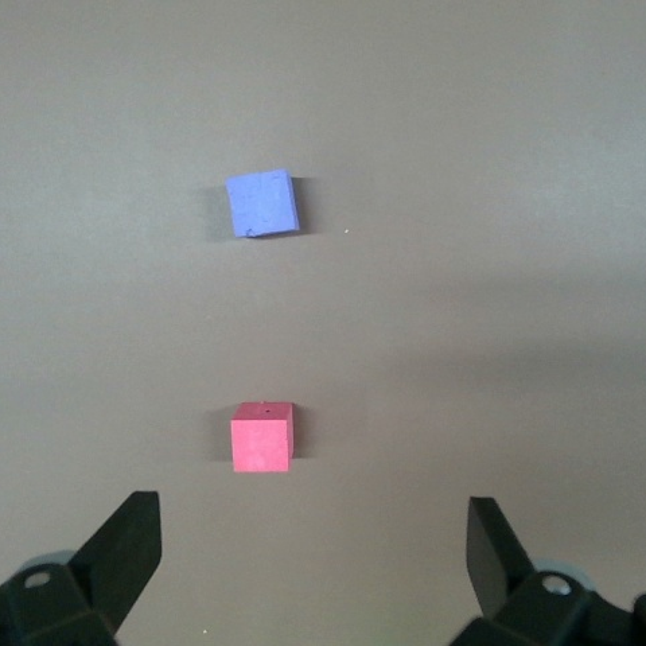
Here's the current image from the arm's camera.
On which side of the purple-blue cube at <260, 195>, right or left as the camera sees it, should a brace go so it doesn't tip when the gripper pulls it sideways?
right
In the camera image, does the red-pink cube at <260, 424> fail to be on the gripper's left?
no
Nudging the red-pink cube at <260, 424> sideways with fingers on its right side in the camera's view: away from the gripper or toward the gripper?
away from the gripper
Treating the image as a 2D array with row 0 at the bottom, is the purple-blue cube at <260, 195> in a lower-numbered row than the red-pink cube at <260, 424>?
no
